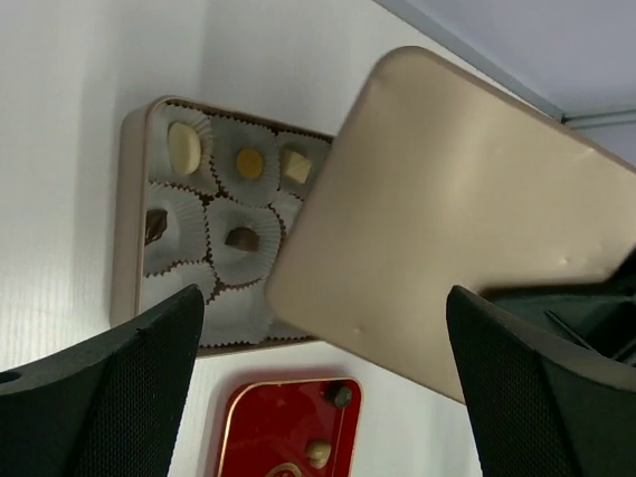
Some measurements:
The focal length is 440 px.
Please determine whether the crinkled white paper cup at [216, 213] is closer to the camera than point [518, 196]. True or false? False
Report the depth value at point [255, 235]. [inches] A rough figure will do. Around 15 in
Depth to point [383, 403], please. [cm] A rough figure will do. Around 54 cm
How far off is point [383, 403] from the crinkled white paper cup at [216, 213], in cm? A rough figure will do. Around 33 cm
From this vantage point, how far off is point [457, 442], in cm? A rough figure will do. Around 65 cm
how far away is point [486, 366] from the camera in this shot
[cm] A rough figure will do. Around 11 cm
